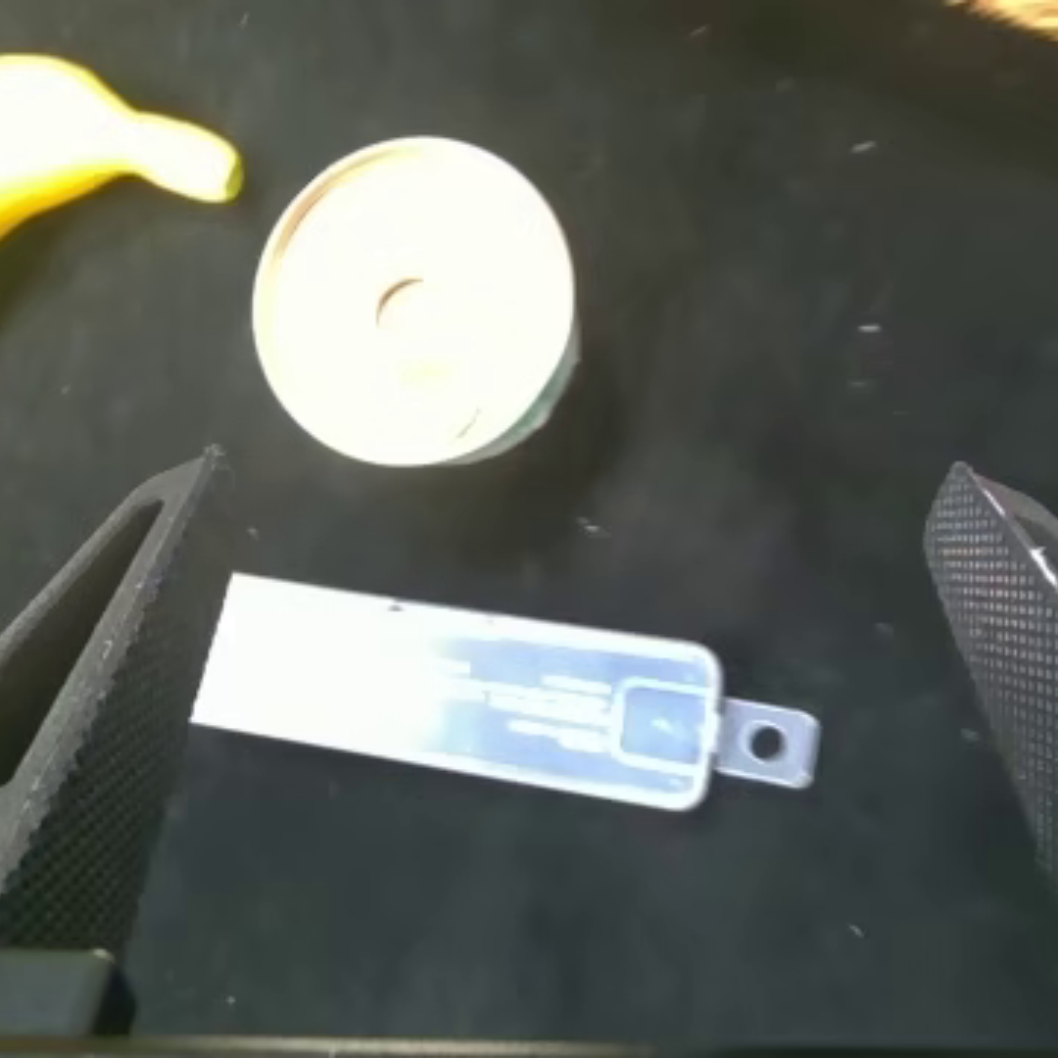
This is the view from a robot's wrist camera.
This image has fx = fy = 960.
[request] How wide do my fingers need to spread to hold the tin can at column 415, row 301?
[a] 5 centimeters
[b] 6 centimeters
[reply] [b] 6 centimeters
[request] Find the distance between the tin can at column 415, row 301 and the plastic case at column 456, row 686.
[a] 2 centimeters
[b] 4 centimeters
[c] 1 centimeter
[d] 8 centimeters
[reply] [d] 8 centimeters
